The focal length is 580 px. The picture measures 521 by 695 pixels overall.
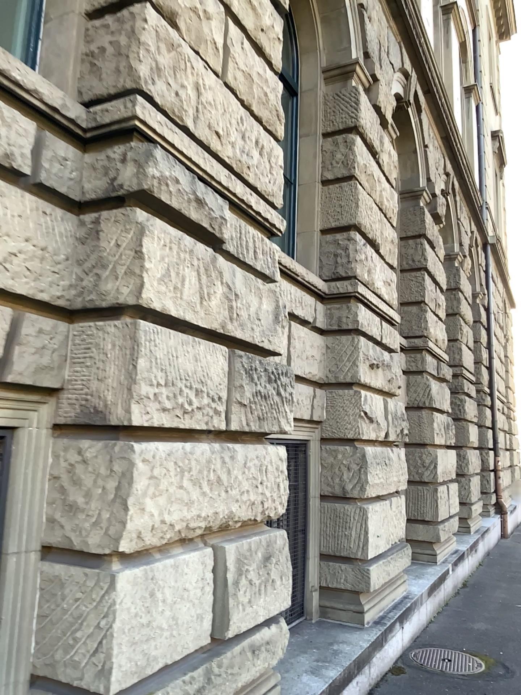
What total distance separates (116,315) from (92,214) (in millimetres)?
466

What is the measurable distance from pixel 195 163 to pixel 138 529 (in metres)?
1.83

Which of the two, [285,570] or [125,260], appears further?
[285,570]

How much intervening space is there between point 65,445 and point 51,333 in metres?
0.48

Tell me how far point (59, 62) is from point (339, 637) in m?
4.37

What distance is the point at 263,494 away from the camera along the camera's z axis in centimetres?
337

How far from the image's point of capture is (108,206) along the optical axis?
2689mm

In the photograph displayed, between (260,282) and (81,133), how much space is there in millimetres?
1417

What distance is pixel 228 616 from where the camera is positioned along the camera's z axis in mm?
2908

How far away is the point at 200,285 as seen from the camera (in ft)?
9.57

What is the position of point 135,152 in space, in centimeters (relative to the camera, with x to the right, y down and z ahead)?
(-55, -83, 258)

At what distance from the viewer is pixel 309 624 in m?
4.74

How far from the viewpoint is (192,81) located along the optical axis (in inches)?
122

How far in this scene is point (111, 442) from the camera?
239 cm

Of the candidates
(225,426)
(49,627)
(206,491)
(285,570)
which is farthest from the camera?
(285,570)

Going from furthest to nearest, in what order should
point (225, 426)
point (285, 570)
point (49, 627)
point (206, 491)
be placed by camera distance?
point (285, 570) → point (225, 426) → point (206, 491) → point (49, 627)

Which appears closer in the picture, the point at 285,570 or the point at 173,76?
the point at 173,76

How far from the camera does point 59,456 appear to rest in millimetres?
2438

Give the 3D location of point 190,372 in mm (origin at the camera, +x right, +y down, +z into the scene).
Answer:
(-329, 151, 2748)

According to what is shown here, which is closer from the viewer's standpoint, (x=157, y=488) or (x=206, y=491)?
(x=157, y=488)

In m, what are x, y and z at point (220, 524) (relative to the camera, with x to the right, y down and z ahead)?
(-0.20, 0.94, 2.95)

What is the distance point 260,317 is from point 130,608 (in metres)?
1.86

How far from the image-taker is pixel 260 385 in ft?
11.1
